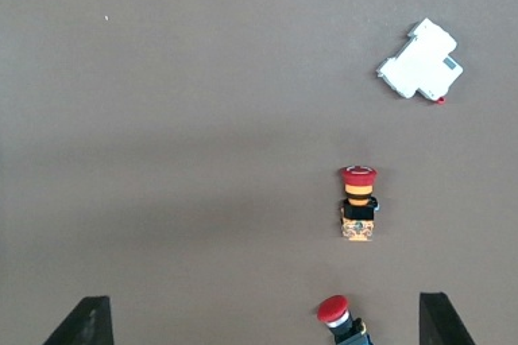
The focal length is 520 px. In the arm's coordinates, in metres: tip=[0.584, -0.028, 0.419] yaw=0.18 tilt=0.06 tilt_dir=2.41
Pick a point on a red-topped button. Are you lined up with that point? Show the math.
Red-topped button: pixel (333, 307)
Where the gripper would land: (301, 142)
Gap right in the image ≈ 0.035 m
Gap up in the image ≈ -0.184 m
Image right, in the arm's axes = (cos(yaw), sin(yaw)) = (cos(0.18), sin(0.18)) = (0.984, 0.179)
Image up, in the arm's axes = (-sin(yaw), cos(yaw)) = (-0.179, 0.984)
Move = gap right × image right + gap up × image up = 0.035 × (0.984, 0.179) + (-0.184) × (-0.179, 0.984) = (0.067, -0.175) m
New position = tip + move = (0.584, -0.028) + (0.067, -0.175) = (0.651, -0.203) m
Distance to move = √(0.067² + (-0.175)²) = 0.187 m
Lined up (within 0.02 m)? 0.187 ≥ 0.02, so no
